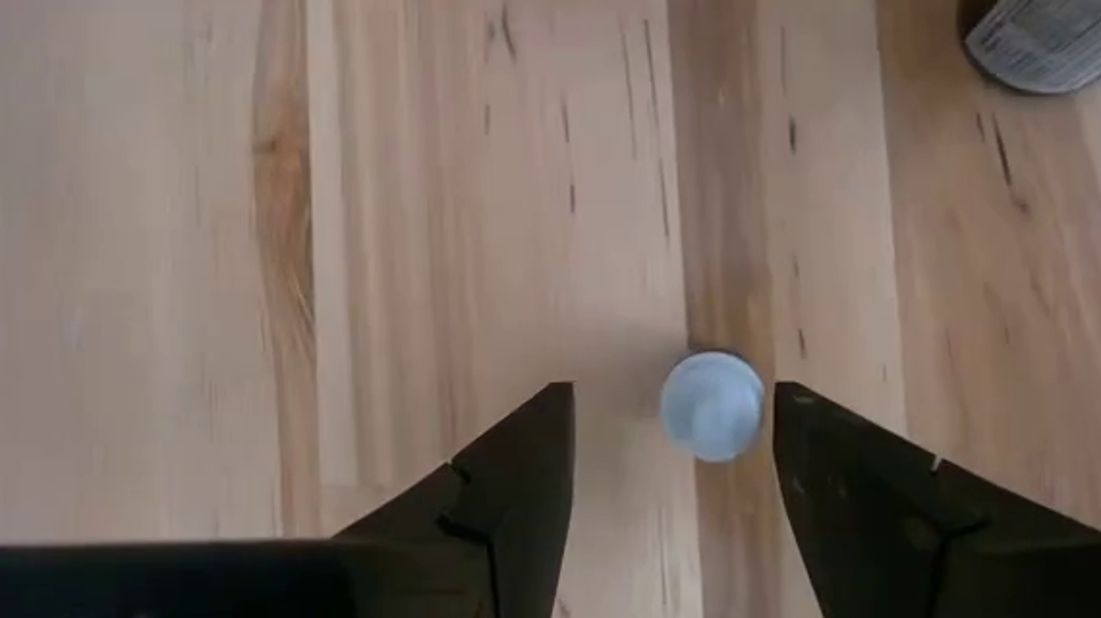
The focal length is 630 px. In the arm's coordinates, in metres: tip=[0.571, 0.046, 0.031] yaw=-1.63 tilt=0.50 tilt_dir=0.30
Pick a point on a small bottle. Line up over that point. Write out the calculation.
Small bottle: pixel (715, 387)
Spot straight below the gripper: (685, 402)
Gap right in the picture ≈ 0.005 m
Gap up in the picture ≈ 0.003 m
Picture right, in the arm's axes = (cos(yaw), sin(yaw)) = (cos(-1.63), sin(-1.63)) = (-0.059, -0.998)
Picture up, in the arm's axes = (-sin(yaw), cos(yaw)) = (0.998, -0.059)
Move = gap right * picture right + gap up * picture up = 0.005 * (-0.059, -0.998) + 0.003 * (0.998, -0.059) = (0.003, -0.005) m
New position = tip + move = (0.571, 0.046) + (0.003, -0.005) = (0.574, 0.041) m
Distance to move = sqrt(0.003^2 + (-0.005)^2) = 0.006 m
Lined up already (within 0.02 m)? 0.006 < 0.02, so yes
